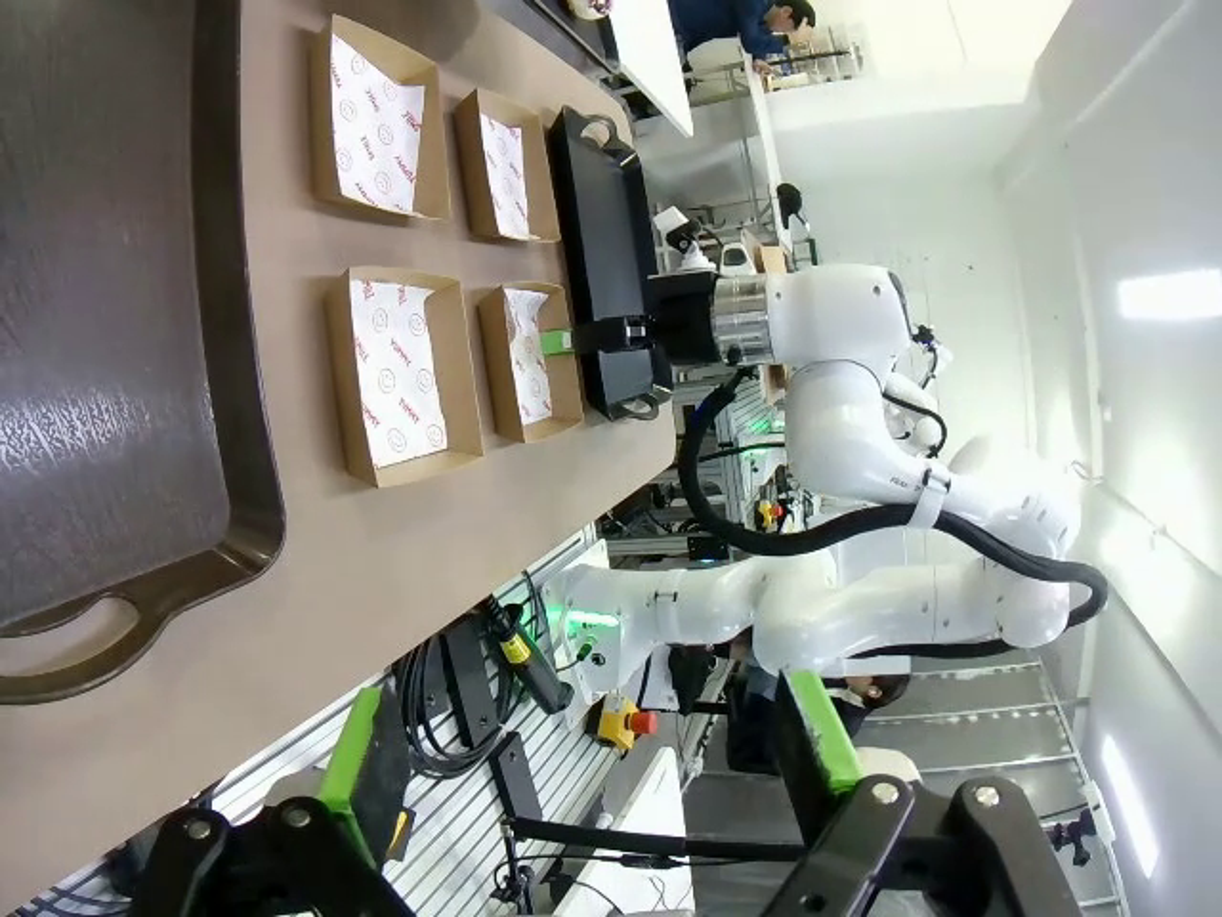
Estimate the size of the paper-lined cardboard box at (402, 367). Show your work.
Real span ≈ 15.8 cm
Edge pixels: (391, 267), (416, 479)
Span in pixels = √((416 - 391)² + (479 - 267)²) = 213 px
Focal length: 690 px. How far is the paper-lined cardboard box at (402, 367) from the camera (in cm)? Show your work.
Depth = focal length × real span / span in pixels = 690 × 15.8 / 213 = 51.2 cm
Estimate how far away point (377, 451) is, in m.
0.47
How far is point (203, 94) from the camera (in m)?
0.31
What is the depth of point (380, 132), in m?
0.47
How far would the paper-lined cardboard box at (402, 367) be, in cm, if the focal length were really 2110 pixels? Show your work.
Depth = focal length × real span / span in pixels = 2110 × 15.8 / 213 = 156.5 cm
